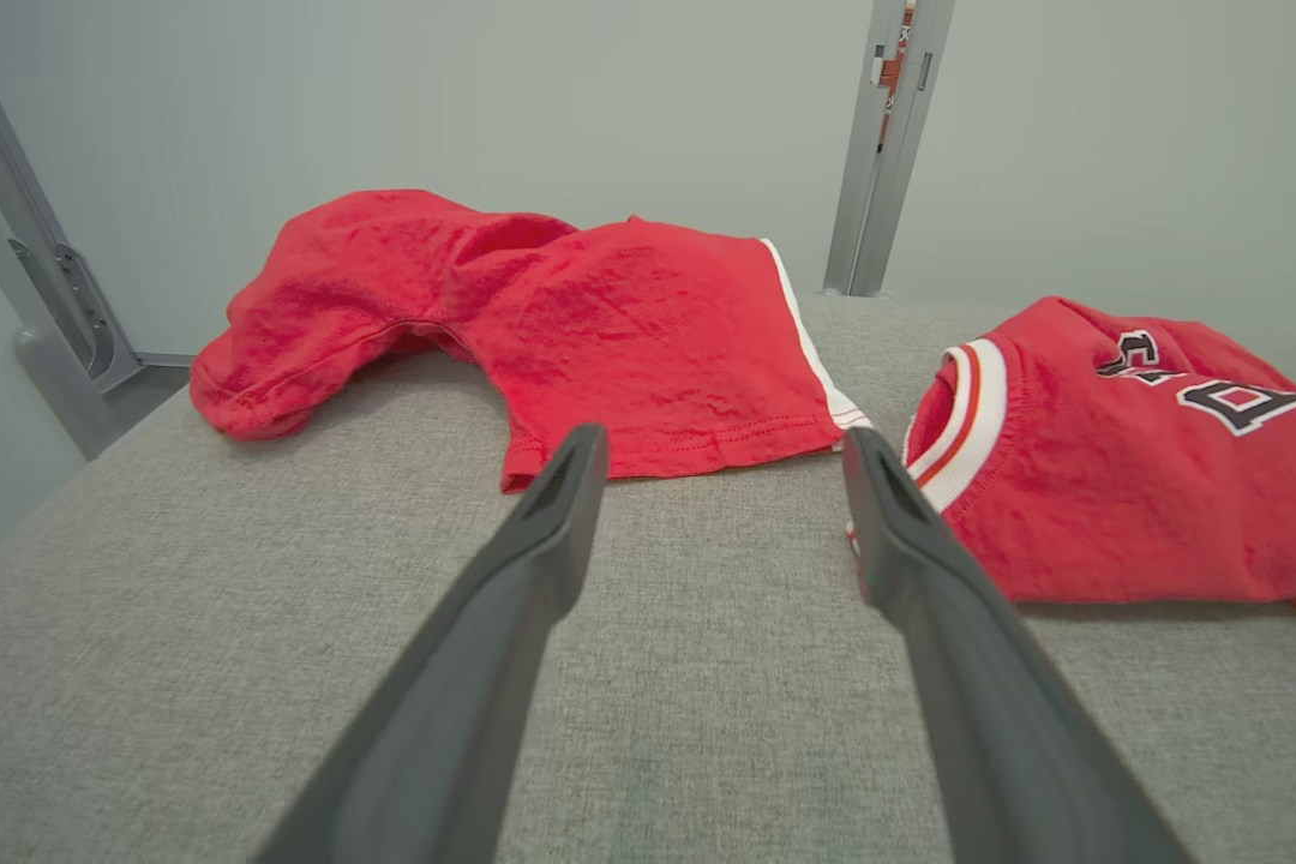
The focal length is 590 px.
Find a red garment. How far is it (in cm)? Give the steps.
Location: (624, 322)
Edges: (228, 312), (833, 386)
Size in the image = sqrt((833 - 228)^2 + (386 - 312)^2) = 610 px
Physical size: about 28.4 cm
Distance from the camera = focal length * physical size / size in the image = 590 * 28.4 / 610 = 27.5 cm
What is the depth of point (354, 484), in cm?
23.5
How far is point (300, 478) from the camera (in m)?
0.24
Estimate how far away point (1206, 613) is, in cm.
20.3
